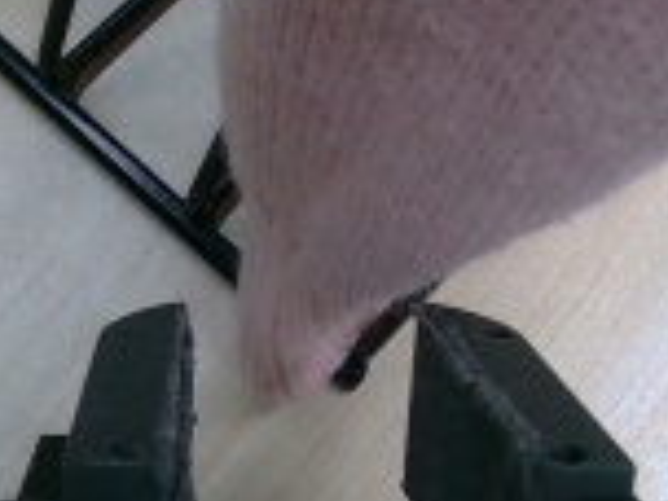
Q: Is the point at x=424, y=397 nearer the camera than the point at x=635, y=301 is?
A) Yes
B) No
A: A) Yes
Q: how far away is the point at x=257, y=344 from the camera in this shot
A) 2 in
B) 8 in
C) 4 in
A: C) 4 in
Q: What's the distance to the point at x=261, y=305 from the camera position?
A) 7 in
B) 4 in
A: B) 4 in
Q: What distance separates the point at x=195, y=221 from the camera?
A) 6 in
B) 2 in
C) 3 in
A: A) 6 in
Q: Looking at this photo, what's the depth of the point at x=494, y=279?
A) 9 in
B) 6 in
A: B) 6 in
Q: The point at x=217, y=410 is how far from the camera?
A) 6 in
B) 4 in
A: A) 6 in
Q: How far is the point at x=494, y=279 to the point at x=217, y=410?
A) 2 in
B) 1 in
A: A) 2 in
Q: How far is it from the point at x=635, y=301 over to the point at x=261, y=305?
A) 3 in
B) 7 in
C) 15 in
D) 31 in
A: A) 3 in
